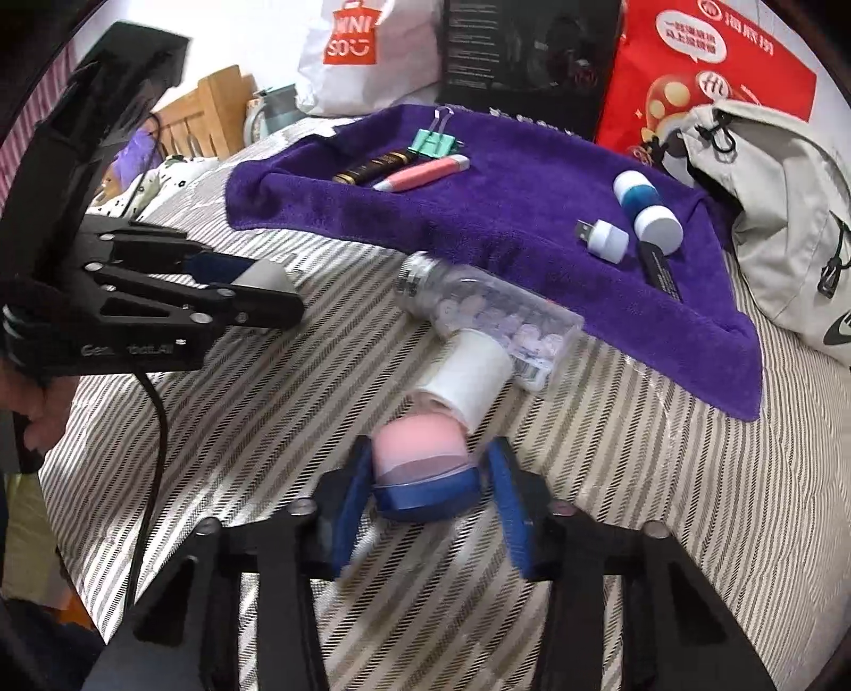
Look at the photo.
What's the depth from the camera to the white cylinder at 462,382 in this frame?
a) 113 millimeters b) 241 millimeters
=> a
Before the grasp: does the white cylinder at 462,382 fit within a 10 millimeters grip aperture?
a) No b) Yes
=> a
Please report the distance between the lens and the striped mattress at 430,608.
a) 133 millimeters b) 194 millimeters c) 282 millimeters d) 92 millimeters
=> d
